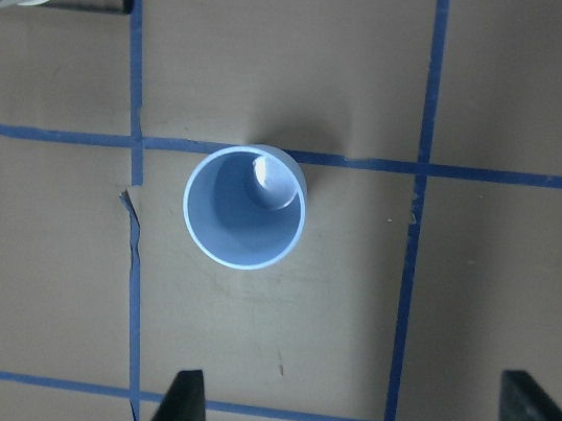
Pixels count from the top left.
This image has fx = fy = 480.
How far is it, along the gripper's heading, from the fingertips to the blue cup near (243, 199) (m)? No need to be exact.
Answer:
0.25 m in the pointing direction.
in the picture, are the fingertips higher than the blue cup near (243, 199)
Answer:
No.
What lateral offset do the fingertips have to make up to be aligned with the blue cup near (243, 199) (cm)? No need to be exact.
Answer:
Should be 7 cm to the left.
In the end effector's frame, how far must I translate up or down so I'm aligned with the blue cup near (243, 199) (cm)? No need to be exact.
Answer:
It's 4 cm up in the gripper's frame.
